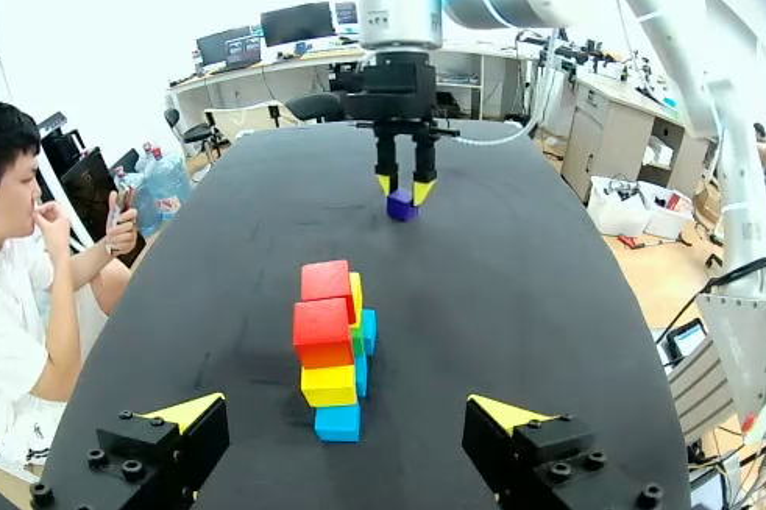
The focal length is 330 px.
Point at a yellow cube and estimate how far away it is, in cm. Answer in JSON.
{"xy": [331, 386], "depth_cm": 18.5}
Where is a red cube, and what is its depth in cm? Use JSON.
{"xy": [323, 343], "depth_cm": 17.6}
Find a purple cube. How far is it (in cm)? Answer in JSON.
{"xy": [400, 206], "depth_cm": 41.5}
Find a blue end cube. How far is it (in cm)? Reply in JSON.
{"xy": [337, 425], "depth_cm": 22.3}
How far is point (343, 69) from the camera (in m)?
2.08
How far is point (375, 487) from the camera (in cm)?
21.4
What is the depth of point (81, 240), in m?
1.23
